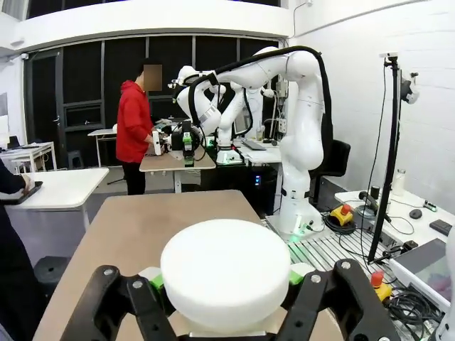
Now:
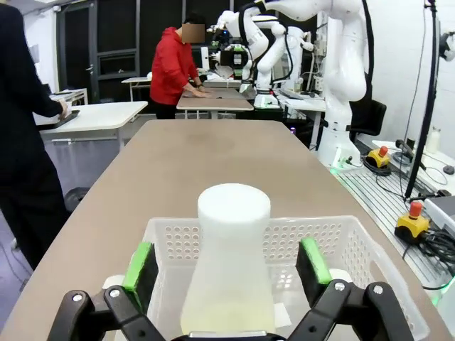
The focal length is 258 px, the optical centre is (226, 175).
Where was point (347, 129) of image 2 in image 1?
[306, 196]
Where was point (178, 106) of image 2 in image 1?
[141, 168]
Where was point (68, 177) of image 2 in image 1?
[39, 236]
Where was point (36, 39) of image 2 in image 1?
[5, 87]
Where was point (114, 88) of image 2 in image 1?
[81, 140]
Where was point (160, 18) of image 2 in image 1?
[124, 68]
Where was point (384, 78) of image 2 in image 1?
[348, 115]
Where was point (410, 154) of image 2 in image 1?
[374, 206]
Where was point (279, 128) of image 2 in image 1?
[238, 199]
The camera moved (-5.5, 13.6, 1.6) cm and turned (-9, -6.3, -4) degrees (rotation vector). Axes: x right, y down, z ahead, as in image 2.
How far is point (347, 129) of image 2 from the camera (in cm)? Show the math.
In image 1: (306, 196)
Lens distortion: too large to triangulate
Depth ≈ 94.1 cm
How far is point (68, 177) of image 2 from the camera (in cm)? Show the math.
In image 1: (39, 236)
Lens distortion: too large to triangulate
Depth ≈ 259.3 cm
